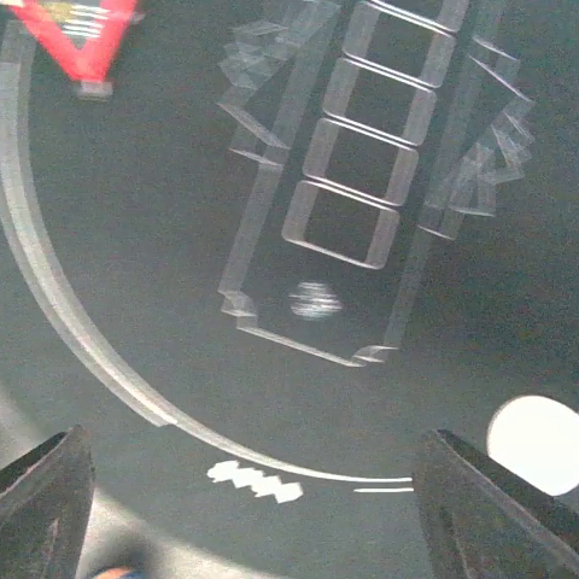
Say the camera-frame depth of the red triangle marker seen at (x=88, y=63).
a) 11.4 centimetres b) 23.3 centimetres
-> b)
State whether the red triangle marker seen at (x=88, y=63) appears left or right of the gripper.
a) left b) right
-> a)
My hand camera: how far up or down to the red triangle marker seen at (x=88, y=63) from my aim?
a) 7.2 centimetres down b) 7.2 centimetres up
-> b)
